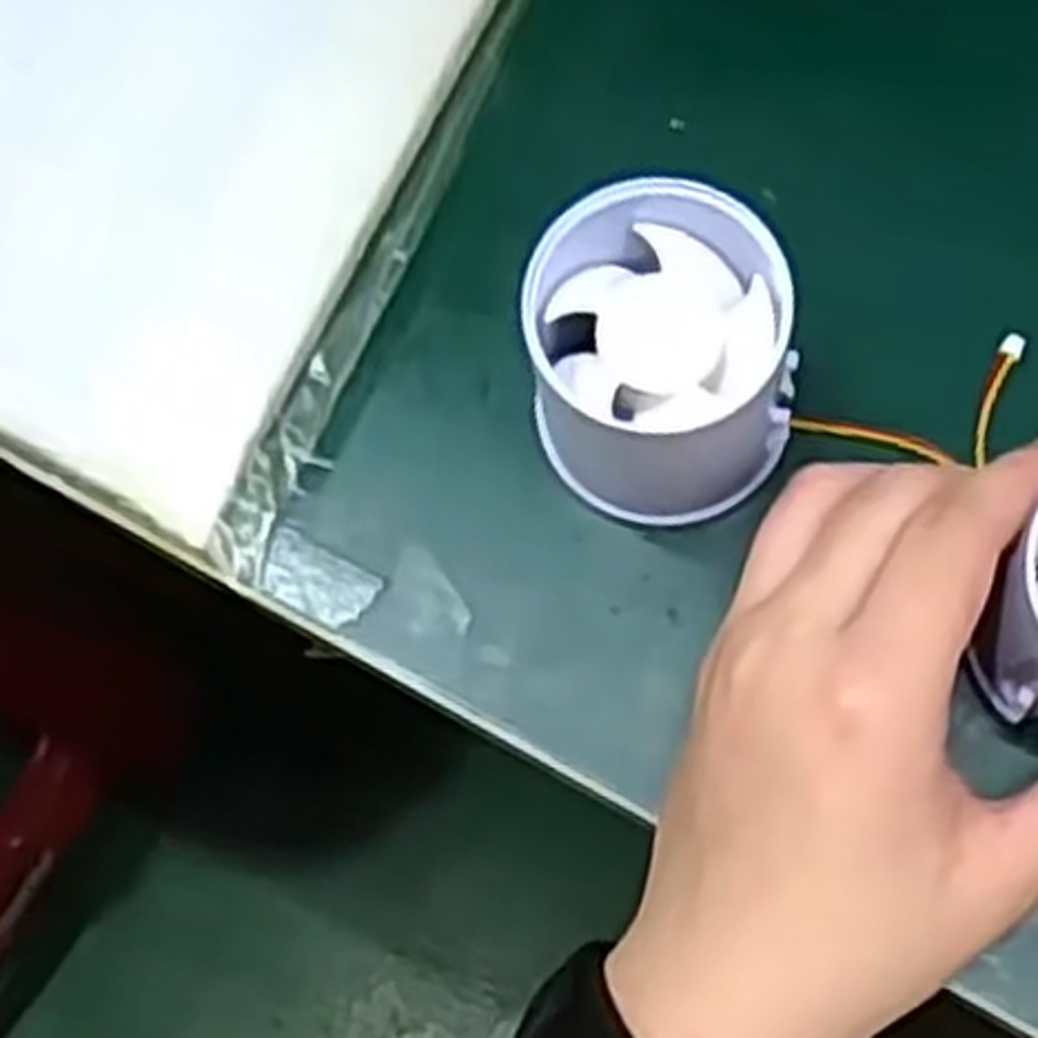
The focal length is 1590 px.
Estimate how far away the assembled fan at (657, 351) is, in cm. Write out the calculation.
Opposite edges: (657, 175), (657, 529)
Real span: about 7.3 cm
Span in the image = 529 - 175 = 354 px
Distance from the camera = focal length * real span / span in the image = 1590 * 7.3 / 354 = 32.8 cm
